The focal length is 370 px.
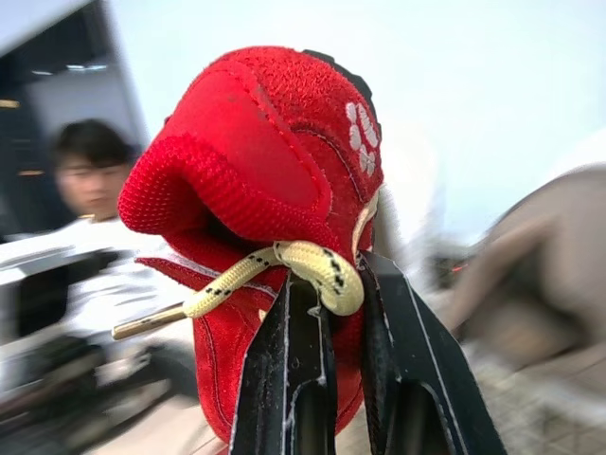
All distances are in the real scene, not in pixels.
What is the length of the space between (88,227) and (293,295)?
3.097 feet

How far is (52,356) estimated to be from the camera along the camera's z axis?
185 millimetres

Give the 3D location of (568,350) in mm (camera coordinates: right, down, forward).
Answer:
(117, 52, 159)

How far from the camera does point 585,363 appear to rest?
148 millimetres

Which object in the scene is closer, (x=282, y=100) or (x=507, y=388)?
(x=282, y=100)

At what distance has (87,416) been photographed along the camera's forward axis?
0.628 feet

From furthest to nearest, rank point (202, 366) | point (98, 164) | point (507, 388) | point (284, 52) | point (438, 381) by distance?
point (98, 164)
point (507, 388)
point (202, 366)
point (284, 52)
point (438, 381)

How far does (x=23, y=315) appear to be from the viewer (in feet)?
0.620

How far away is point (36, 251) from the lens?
0.189 metres

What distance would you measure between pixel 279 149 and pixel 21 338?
198 millimetres

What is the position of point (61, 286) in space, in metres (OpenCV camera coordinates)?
(-0.132, 0.031, 0.204)

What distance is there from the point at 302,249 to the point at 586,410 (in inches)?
6.44

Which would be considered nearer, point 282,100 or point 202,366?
point 282,100

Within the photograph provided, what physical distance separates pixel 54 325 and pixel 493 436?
0.224m

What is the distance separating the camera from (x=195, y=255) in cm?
8.9

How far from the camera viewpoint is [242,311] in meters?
0.097

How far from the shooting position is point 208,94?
75mm

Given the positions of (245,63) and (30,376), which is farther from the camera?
(30,376)

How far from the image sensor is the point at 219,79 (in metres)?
0.079

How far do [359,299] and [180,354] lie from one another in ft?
0.509

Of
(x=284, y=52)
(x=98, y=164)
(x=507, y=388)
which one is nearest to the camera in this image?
(x=284, y=52)

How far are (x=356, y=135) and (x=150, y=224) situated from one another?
5.4 centimetres

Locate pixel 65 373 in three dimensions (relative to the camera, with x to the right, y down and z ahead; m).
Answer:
(-0.119, 0.072, 0.186)
